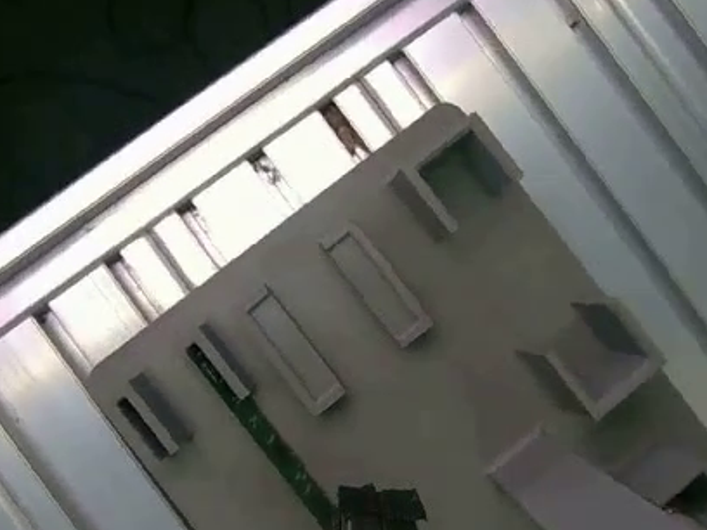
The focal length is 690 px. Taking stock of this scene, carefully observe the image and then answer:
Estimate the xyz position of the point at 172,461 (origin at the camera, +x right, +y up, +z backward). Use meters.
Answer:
(-0.080, -0.087, -0.301)

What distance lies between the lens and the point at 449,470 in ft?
1.008

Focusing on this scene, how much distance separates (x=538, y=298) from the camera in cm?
31.0

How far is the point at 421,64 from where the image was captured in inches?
12.46

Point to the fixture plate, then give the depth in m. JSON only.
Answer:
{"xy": [477, 347], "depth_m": 0.308}

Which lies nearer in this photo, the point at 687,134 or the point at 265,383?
the point at 265,383

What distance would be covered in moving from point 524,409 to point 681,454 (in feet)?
0.214

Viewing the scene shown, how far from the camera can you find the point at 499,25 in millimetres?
320

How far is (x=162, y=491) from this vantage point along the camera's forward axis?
1.009ft

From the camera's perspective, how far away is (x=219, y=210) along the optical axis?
310mm

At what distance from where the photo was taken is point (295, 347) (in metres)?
0.294

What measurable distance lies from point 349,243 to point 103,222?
11.3 centimetres

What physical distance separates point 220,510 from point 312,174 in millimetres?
155

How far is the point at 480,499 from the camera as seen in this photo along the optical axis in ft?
1.011

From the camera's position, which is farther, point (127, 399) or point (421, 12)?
point (421, 12)

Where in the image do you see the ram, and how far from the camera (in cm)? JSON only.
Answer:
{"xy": [253, 426], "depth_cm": 28.2}

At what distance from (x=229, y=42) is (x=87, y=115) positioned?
265mm

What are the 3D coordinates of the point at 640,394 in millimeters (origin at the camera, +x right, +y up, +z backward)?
(129, -58, -312)

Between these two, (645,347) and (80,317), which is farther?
(80,317)
